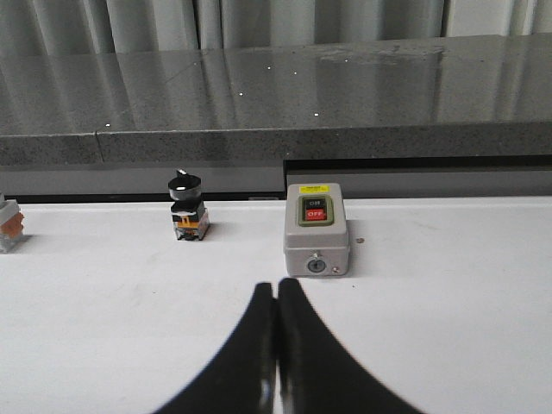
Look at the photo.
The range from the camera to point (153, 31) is 108.7 cm.
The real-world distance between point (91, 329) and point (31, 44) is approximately 106.0 cm.
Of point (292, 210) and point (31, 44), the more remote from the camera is point (31, 44).
